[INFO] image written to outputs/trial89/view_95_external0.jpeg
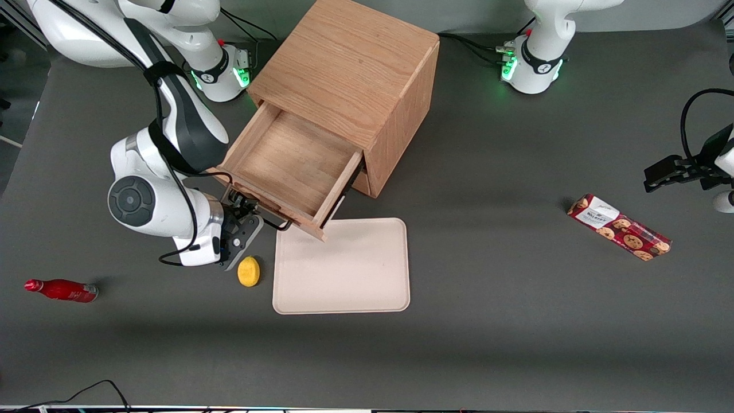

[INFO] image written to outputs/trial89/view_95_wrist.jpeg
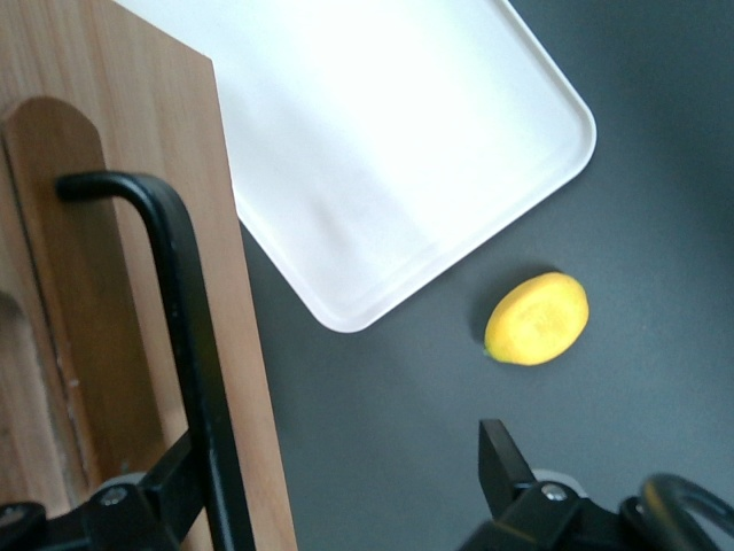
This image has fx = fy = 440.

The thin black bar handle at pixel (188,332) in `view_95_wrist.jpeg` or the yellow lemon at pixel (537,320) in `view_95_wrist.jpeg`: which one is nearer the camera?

For the thin black bar handle at pixel (188,332) in `view_95_wrist.jpeg` versus the yellow lemon at pixel (537,320) in `view_95_wrist.jpeg`, closer to the camera is the thin black bar handle.

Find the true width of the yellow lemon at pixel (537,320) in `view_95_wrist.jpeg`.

The yellow lemon at pixel (537,320) in `view_95_wrist.jpeg` is roughly 85 millimetres across.

